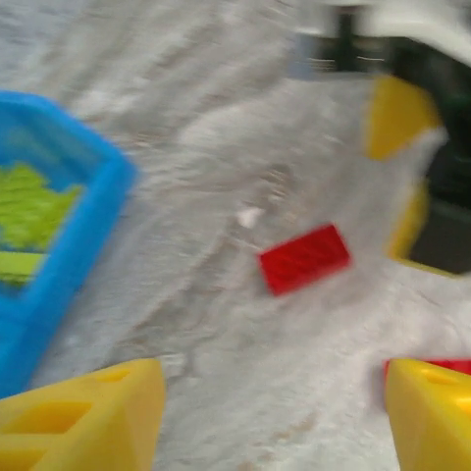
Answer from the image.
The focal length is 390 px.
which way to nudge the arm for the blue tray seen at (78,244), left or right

left

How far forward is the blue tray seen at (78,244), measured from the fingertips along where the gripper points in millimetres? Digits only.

199

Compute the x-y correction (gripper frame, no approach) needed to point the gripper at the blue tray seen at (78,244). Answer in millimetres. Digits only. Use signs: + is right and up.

[-154, -65]

